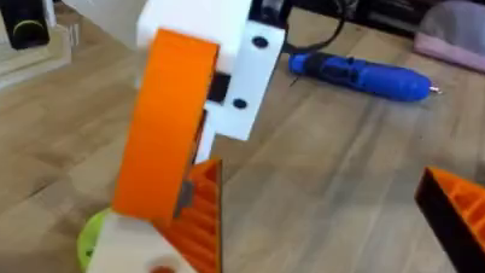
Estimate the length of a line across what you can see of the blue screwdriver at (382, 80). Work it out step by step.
Physical size ≈ 24.8 cm
Opposite edges: (288, 61), (440, 92)
Apparent size = √((440 - 288)² + (92 - 61)²) = 155 px
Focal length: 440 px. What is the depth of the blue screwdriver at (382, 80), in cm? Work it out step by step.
Depth = focal length × physical size / apparent size = 440 × 24.8 / 155 = 70.4 cm
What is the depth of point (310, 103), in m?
0.64
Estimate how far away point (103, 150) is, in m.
0.49
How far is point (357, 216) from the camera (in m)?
0.45
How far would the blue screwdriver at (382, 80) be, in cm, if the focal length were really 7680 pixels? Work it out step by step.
Depth = focal length × physical size / apparent size = 7680 × 24.8 / 155 = 1228.8 cm
